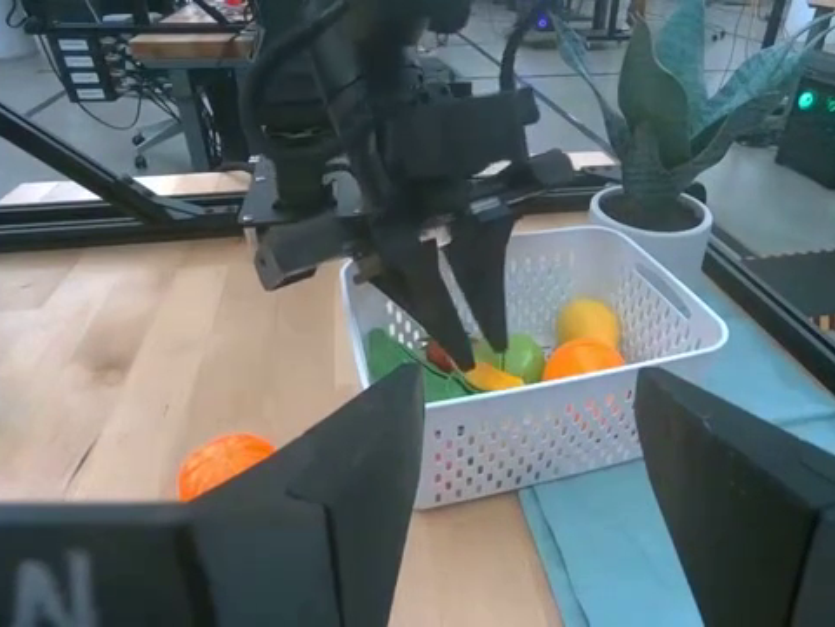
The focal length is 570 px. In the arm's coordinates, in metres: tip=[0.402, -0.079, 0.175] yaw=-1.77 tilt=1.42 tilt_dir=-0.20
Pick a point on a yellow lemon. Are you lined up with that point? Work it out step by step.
Yellow lemon: at (588, 321)
Going straight down, the gripper lands: below the picture
Offset right in the picture: about 0.068 m
Offset up in the picture: about 0.244 m
Picture right, in the arm's axes = (cos(yaw), sin(yaw)) = (cos(-1.77), sin(-1.77)) = (-0.198, -0.980)
Picture up, in the arm's axes = (-sin(yaw), cos(yaw)) = (0.980, -0.198)
Move = offset right * picture right + offset up * picture up = 0.068 * (-0.198, -0.980) + 0.244 * (0.980, -0.198) = (0.226, -0.115) m
Target = tip + move = (0.402, -0.079) + (0.226, -0.115) = (0.628, -0.194) m
Distance to move = sqrt(0.226^2 + (-0.115)^2) = 0.254 m
Lined up (within 0.02 m)? 0.254 >= 0.02, so no
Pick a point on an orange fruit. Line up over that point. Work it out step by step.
Orange fruit: at (221, 460)
Going straight down, the gripper lands: below the picture
Offset right in the picture: about -0.138 m
Offset up in the picture: about 0.125 m
Picture right, in the arm's axes = (cos(yaw), sin(yaw)) = (cos(-1.77), sin(-1.77)) = (-0.198, -0.980)
Picture up, in the arm's axes = (-sin(yaw), cos(yaw)) = (0.980, -0.198)
Move = offset right * picture right + offset up * picture up = -0.138 * (-0.198, -0.980) + 0.125 * (0.980, -0.198) = (0.150, 0.110) m
Target = tip + move = (0.402, -0.079) + (0.150, 0.110) = (0.552, 0.031) m
Distance to move = sqrt(0.150^2 + 0.110^2) = 0.186 m
Lined up before moving (within 0.02 m)? 0.186 >= 0.02, so no
